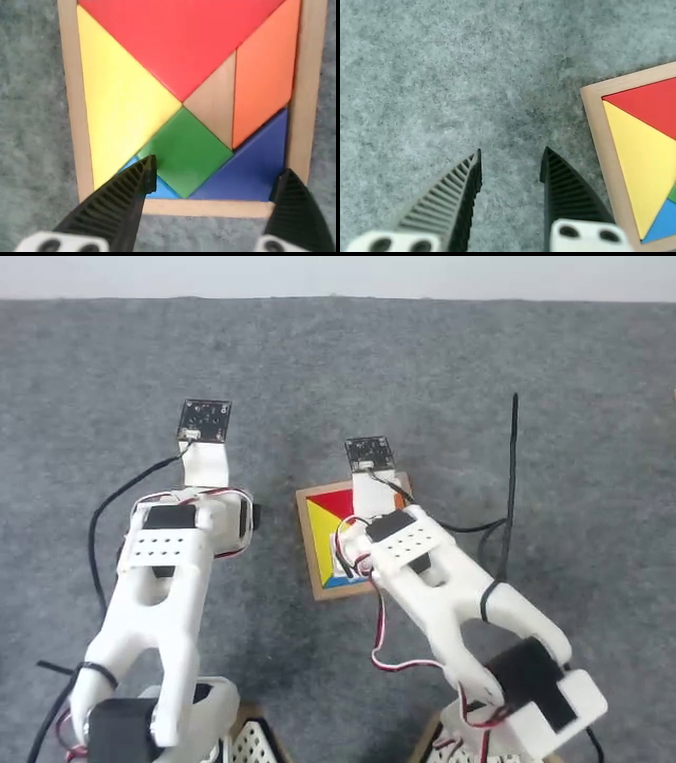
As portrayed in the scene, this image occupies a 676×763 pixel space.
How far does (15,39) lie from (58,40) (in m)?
0.028

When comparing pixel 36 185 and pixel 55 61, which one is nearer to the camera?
pixel 55 61

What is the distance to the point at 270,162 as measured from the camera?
0.125 meters

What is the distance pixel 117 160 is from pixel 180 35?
78 millimetres

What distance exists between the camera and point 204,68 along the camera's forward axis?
121 millimetres

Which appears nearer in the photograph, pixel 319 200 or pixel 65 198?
pixel 319 200

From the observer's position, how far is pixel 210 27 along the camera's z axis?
11.7 cm

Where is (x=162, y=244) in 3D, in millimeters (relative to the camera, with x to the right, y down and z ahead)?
(-2, 78, 153)

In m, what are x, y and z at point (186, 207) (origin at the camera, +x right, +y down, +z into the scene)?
(0.012, 0.049, 0.139)

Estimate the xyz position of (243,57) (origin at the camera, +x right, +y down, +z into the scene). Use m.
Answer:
(0.039, -0.032, 0.118)

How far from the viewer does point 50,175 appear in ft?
0.507

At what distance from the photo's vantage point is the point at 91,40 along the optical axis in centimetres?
12.6

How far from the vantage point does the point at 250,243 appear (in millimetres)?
144

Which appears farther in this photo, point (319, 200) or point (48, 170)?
point (48, 170)

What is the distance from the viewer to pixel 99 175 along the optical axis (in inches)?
5.70

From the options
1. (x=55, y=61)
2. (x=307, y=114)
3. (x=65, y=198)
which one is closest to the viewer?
(x=307, y=114)

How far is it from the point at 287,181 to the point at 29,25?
0.156 m

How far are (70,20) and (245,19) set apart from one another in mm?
89

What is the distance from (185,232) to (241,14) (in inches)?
4.97

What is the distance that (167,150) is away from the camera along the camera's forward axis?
0.435 ft

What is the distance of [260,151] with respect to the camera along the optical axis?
0.125 metres

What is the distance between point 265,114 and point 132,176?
0.073 m

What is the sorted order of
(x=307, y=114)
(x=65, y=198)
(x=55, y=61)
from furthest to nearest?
(x=65, y=198) > (x=55, y=61) > (x=307, y=114)
